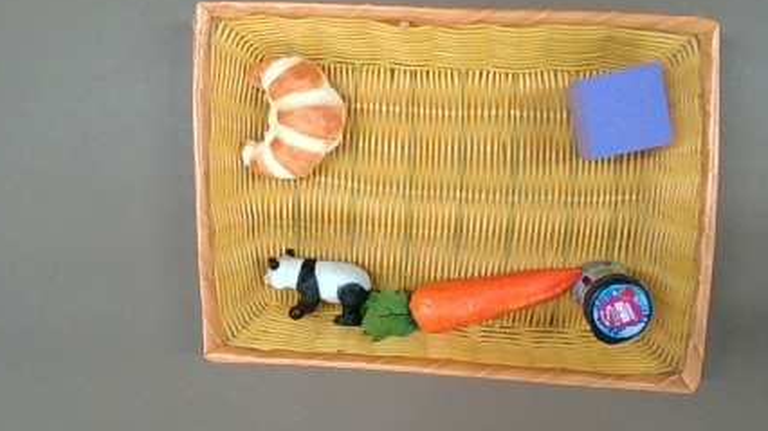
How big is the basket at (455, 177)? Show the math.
Real size: about 39.9 cm
Edge pixels: (197, 188), (714, 203)
Apparent size = sqrt((714 - 197)^2 + (203 - 188)^2) = 517 px
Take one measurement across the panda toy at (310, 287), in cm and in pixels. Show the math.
Real size: about 8.8 cm
Edge pixels: (263, 277), (364, 300)
Apparent size = sqrt((364 - 263)^2 + (300 - 277)^2) = 104 px
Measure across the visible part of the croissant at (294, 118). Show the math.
Real size: about 9.5 cm
Edge pixels: (290, 177), (300, 58)
Apparent size = sqrt((300 - 290)^2 + (177 - 58)^2) = 119 px
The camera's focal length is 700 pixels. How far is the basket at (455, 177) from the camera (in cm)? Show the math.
Distance from the camera = focal length * real size / apparent size = 700 * 39.9 / 517 = 54.0 cm
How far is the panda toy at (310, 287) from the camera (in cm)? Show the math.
Distance from the camera = focal length * real size / apparent size = 700 * 8.8 / 104 = 59.2 cm
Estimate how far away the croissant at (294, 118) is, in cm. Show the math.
Distance from the camera = focal length * real size / apparent size = 700 * 9.5 / 119 = 55.9 cm
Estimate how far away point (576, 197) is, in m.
0.59
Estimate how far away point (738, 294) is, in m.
0.59
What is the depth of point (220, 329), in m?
0.57
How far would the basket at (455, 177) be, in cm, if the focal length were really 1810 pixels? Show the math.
Distance from the camera = focal length * real size / apparent size = 1810 * 39.9 / 517 = 139.7 cm
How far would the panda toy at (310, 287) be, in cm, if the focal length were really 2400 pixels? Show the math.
Distance from the camera = focal length * real size / apparent size = 2400 * 8.8 / 104 = 203.1 cm
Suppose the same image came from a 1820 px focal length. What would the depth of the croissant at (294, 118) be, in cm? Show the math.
Distance from the camera = focal length * real size / apparent size = 1820 * 9.5 / 119 = 145.3 cm
